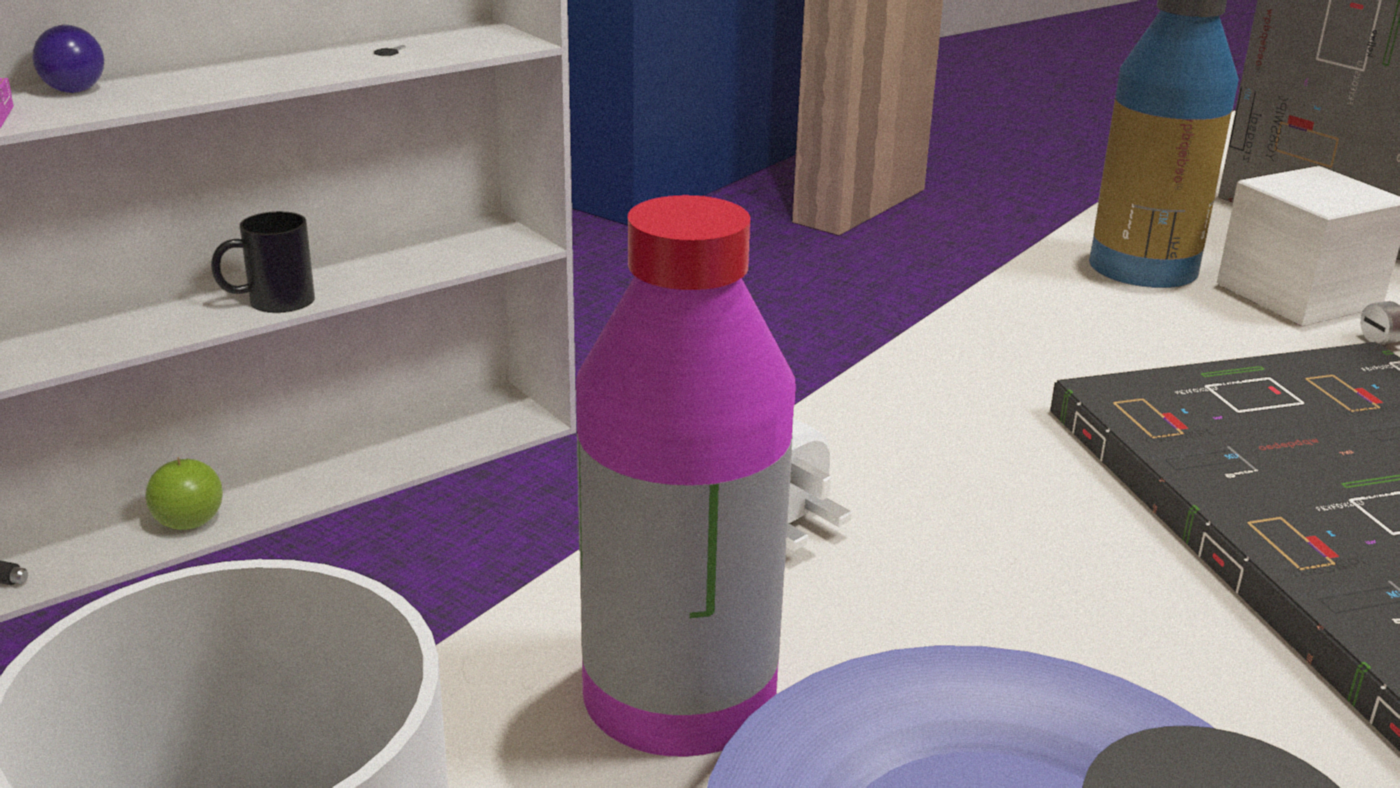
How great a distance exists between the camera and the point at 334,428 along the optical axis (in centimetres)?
185.9

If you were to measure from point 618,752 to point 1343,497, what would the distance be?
0.274m

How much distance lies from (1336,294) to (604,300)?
5.508ft

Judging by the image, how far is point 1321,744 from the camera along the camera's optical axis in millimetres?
407

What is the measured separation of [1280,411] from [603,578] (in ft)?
1.009

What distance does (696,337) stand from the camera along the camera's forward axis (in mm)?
348

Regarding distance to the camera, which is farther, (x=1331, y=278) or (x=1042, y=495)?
(x=1331, y=278)

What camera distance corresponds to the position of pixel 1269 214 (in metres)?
0.659

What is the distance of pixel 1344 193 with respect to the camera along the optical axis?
659 millimetres

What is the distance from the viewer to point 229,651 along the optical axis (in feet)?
1.118

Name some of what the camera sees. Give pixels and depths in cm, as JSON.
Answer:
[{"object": "cube", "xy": [1310, 244], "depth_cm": 64.2}]

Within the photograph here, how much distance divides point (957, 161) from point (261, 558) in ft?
5.819

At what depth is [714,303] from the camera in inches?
13.75

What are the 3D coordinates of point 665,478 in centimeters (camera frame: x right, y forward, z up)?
(-0.9, 35.4, -2.1)

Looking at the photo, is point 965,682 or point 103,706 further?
point 965,682

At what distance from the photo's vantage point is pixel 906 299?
230.2 centimetres

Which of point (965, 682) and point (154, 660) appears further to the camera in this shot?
point (965, 682)

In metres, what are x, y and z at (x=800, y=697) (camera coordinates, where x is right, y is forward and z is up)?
(0.028, 0.398, -0.084)
